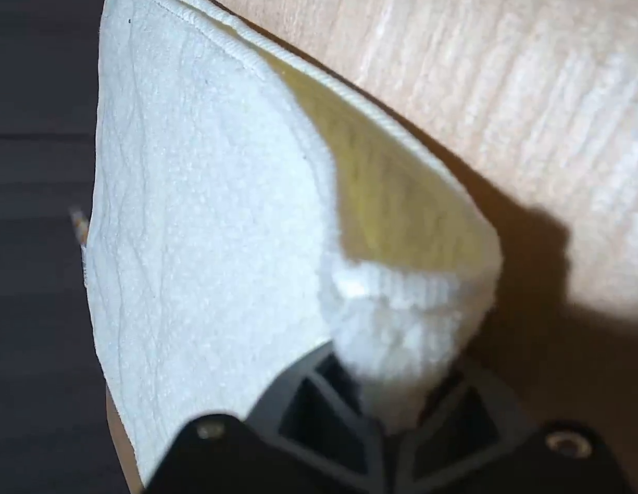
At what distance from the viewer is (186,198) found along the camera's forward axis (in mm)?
211

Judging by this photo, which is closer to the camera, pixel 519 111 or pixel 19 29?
pixel 519 111

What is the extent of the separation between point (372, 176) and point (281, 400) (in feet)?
0.148

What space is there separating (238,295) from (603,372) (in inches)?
4.71

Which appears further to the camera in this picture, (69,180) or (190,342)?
(69,180)

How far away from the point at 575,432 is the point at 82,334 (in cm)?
122.4

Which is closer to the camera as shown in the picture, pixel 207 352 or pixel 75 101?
pixel 207 352

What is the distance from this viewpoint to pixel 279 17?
0.494 ft

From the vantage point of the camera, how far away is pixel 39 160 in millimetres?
896

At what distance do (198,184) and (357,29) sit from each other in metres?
0.100

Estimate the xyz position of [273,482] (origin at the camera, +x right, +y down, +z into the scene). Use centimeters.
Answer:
(-0.6, 3.2, 7.0)

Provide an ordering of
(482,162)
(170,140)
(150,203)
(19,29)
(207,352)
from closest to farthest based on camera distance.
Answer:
(482,162), (207,352), (170,140), (150,203), (19,29)

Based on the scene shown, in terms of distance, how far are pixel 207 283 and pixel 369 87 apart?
108 mm

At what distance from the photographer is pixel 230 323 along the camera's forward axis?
0.179 m

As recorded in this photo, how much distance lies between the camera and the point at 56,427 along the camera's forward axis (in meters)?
1.264

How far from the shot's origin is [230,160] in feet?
0.556

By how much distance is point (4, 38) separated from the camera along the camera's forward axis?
76.3 centimetres

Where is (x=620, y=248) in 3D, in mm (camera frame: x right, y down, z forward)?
(46, 1, 73)

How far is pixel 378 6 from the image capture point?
112 mm

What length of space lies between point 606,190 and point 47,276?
112.5cm

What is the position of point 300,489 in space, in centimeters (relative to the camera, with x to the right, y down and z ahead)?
(-0.3, 3.2, 6.8)

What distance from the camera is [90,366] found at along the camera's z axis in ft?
3.979

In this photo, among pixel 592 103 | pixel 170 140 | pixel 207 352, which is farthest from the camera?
pixel 170 140
